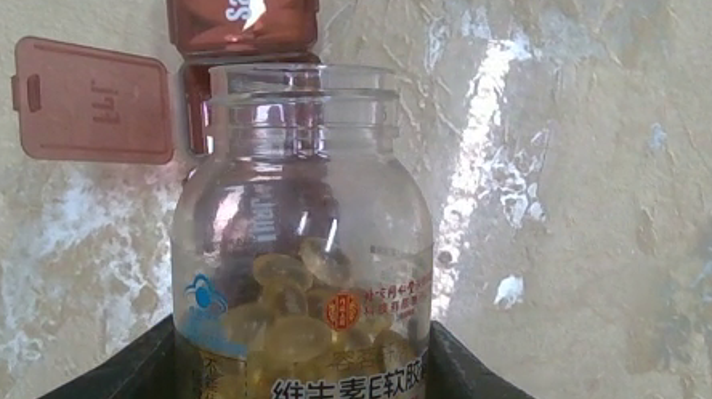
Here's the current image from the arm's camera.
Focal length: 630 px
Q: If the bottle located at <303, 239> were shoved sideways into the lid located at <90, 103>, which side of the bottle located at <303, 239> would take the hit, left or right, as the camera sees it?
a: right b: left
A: b
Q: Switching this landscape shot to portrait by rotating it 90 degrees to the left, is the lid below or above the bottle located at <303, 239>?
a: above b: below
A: b
